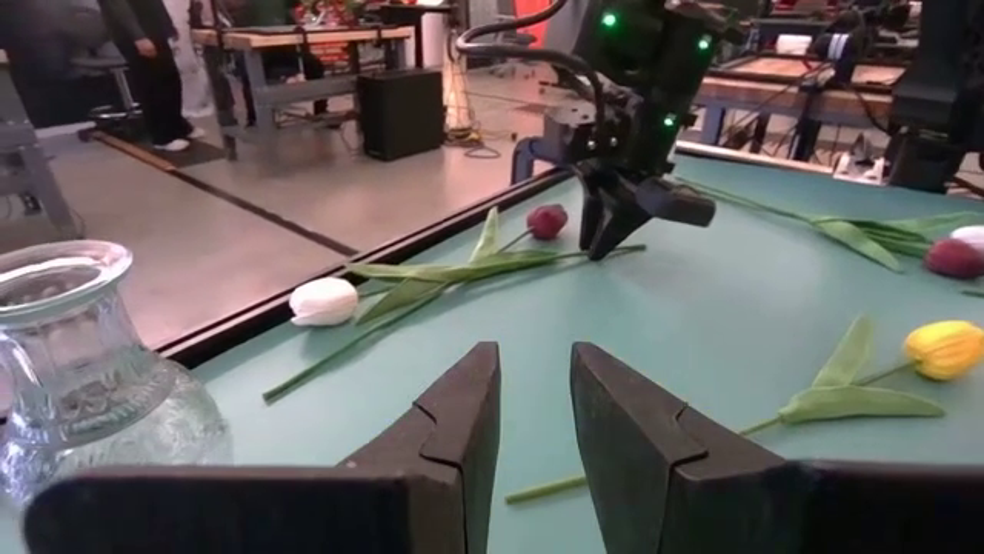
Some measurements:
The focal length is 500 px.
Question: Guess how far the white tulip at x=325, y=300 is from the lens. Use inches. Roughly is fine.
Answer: 14 in.

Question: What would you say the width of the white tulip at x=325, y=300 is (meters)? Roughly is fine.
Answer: 0.05 m.

